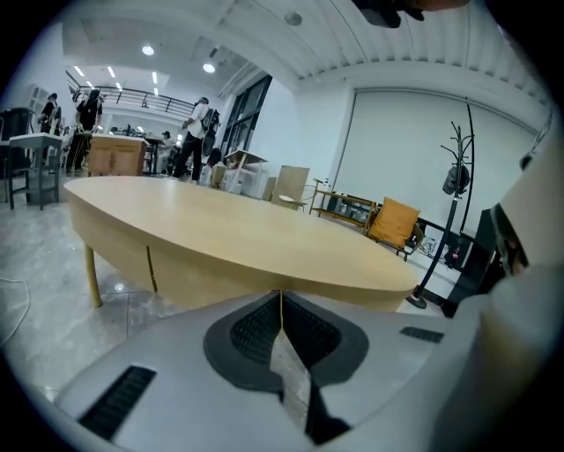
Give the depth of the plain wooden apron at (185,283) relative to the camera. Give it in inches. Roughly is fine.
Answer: 4
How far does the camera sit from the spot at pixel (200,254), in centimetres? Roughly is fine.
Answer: 10
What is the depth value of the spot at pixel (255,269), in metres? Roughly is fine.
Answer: 0.11
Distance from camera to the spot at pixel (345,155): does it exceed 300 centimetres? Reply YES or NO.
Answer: NO
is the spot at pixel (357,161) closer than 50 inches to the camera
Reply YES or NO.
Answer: NO
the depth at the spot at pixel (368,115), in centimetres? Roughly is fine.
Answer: 146
